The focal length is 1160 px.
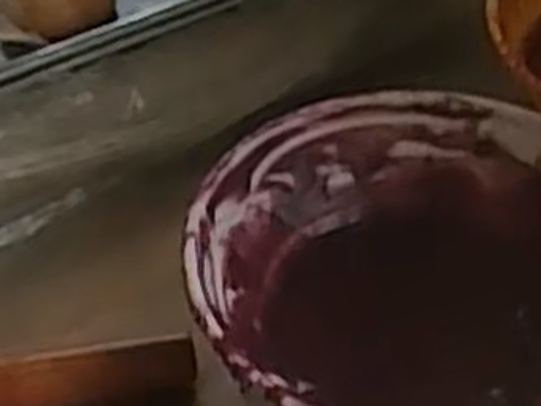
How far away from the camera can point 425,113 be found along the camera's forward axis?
59.5cm

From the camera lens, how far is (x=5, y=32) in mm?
667

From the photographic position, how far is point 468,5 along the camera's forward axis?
75.7 cm

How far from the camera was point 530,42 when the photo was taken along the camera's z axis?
28.38 inches

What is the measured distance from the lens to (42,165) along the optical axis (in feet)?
2.073

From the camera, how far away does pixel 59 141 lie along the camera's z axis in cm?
63.4
